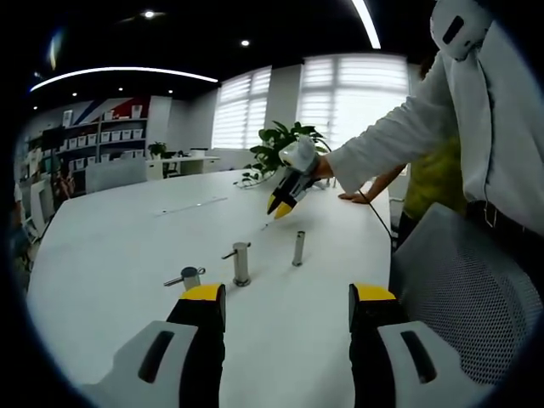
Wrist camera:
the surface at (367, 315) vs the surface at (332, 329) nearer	The surface at (367, 315).
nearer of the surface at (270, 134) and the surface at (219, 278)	The surface at (219, 278).
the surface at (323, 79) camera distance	224.1 cm.
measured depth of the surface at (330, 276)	28.0 cm.
